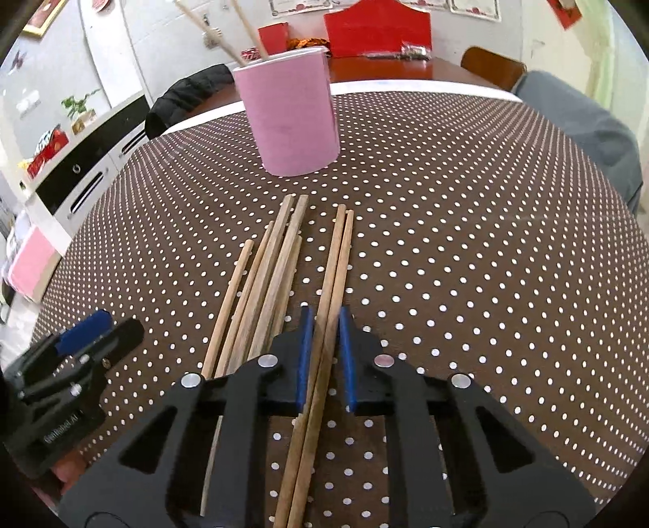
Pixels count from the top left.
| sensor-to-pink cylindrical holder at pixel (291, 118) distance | 16.3 cm |
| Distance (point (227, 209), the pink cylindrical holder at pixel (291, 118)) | 8.7 cm |
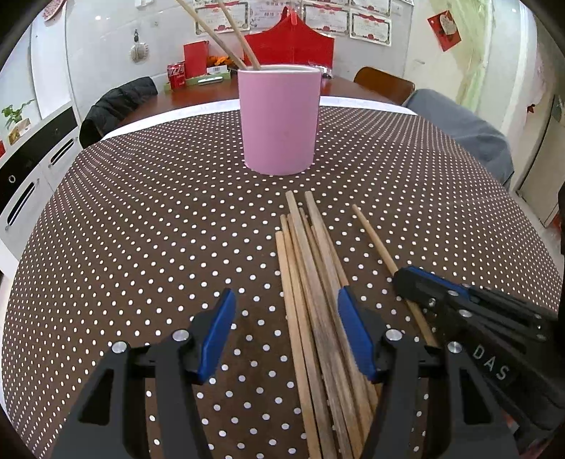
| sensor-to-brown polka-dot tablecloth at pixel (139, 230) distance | 15.9 cm |
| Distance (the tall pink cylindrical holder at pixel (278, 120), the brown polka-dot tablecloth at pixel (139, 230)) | 15.0 cm |
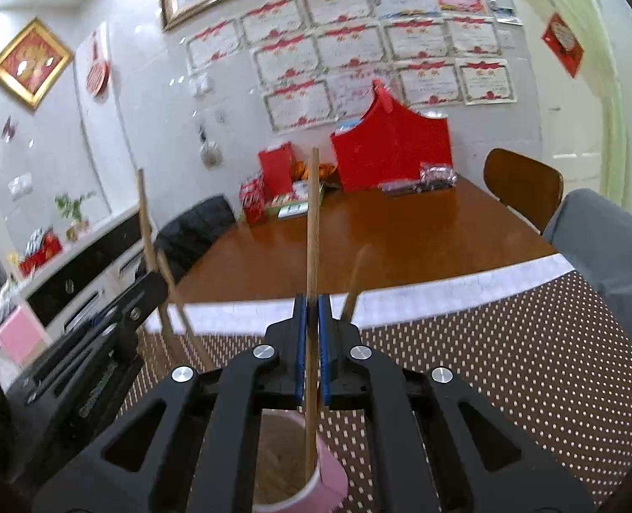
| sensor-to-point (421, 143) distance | 71.2 cm |
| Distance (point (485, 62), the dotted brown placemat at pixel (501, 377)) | 107.2 cm |
